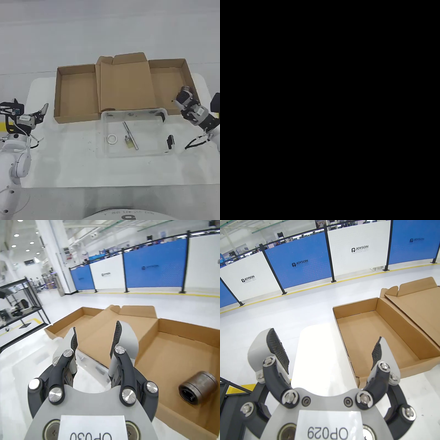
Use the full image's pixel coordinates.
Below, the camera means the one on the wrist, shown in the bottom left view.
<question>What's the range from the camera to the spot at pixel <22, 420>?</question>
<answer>The spot at pixel <22, 420> sits about 25.1cm away.</answer>
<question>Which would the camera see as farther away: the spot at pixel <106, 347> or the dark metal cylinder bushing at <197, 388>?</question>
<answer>That would be the spot at pixel <106, 347>.</answer>
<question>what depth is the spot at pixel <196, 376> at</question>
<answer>I'd estimate 25.7cm.</answer>
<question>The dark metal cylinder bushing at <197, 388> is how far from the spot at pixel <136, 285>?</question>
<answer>Close to 321.7cm.</answer>
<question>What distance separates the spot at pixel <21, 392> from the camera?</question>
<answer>Maybe 32.1cm.</answer>
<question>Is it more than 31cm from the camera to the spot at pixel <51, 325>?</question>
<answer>Yes</answer>
